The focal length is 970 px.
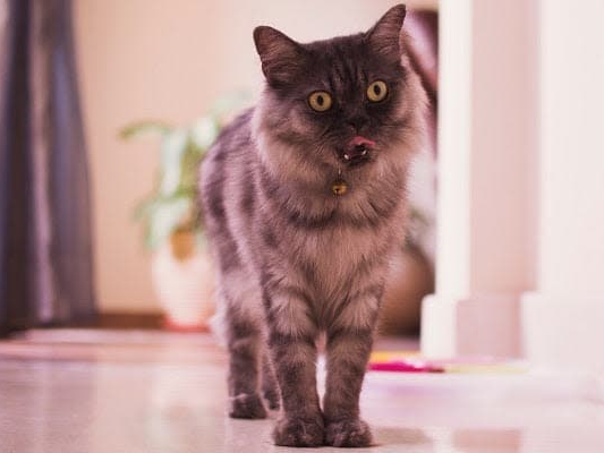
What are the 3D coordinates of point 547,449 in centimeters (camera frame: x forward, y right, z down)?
(144, 36, 33)

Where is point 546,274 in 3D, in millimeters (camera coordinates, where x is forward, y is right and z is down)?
(2467, 621, 122)

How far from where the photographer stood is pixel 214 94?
5668 millimetres

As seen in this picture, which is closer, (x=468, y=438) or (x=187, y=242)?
(x=468, y=438)

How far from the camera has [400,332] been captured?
469cm

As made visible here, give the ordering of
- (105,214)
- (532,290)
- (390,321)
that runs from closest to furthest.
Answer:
(532,290) < (390,321) < (105,214)

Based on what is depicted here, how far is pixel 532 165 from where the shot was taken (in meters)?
2.58

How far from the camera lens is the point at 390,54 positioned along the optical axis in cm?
148

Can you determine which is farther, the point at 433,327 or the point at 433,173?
the point at 433,173

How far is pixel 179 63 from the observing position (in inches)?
223

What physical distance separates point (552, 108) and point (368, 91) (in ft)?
3.76

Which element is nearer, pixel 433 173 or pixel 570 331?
pixel 570 331

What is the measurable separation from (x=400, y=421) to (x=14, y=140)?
3023 mm

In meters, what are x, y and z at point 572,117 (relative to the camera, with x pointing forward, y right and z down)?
(2.26, 0.63, -0.25)

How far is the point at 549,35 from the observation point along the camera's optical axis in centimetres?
247

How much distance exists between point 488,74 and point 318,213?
4.28ft

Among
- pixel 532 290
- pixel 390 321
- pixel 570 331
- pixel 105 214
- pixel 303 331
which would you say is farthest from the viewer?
pixel 105 214

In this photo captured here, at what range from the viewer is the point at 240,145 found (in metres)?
1.70

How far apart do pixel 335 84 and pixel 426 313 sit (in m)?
1.48

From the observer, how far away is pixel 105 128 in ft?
18.5

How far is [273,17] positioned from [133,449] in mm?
4400

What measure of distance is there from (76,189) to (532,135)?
277 cm

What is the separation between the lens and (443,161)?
2.79 metres
